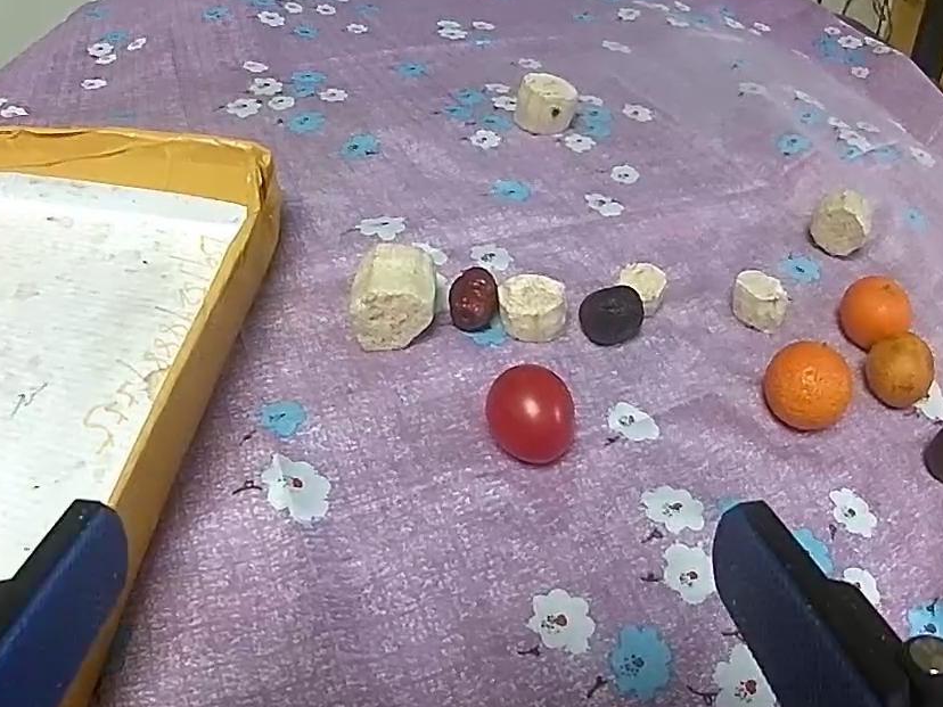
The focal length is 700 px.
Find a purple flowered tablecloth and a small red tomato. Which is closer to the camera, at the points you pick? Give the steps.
Purple flowered tablecloth: pixel (429, 672), depth ≈ 16.6 cm
Small red tomato: pixel (529, 412), depth ≈ 21.2 cm
Compare the depths: 16.6 < 21.2
Closer to the camera: purple flowered tablecloth
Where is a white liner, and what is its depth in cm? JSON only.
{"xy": [106, 329], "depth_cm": 26.1}
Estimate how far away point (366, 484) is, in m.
0.213
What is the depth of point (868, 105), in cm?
46.4
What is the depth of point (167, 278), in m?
0.287
